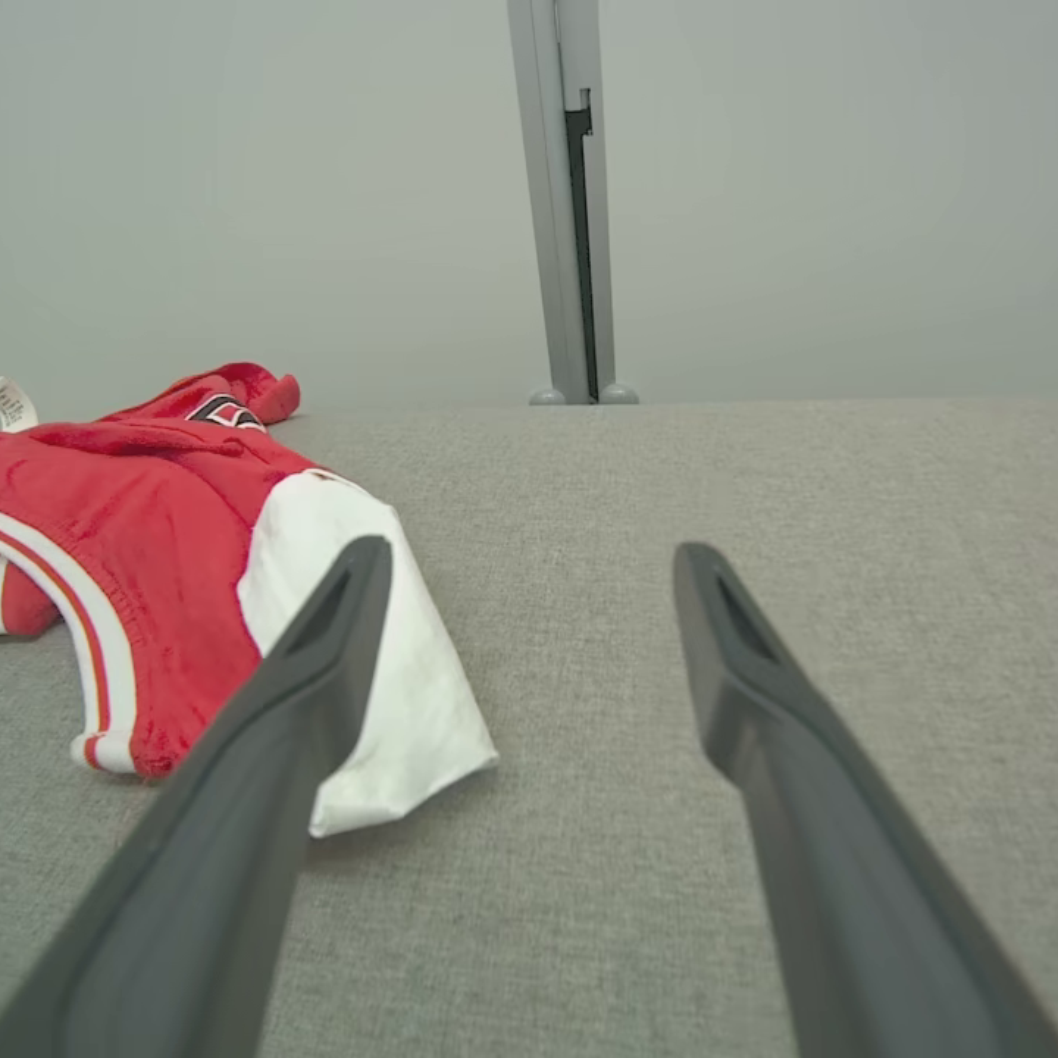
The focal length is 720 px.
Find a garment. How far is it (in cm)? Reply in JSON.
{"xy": [169, 523], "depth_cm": 28.1}
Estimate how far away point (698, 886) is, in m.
0.171
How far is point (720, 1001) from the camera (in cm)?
15.2
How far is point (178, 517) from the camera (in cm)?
28.0
